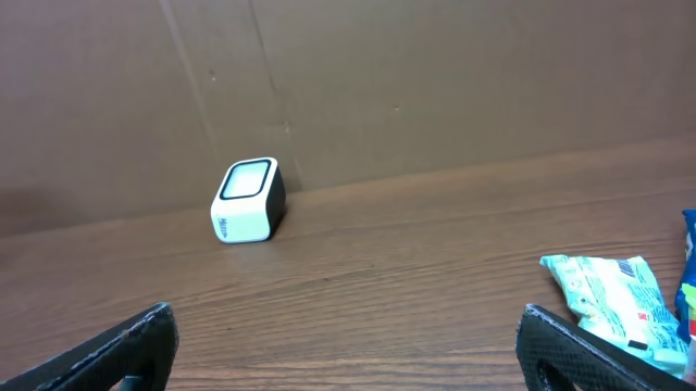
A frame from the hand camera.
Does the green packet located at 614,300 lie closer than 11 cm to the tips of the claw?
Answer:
no
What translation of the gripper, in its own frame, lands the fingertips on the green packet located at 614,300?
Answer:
19.9 cm right, 10.7 cm down, 13.2 cm forward
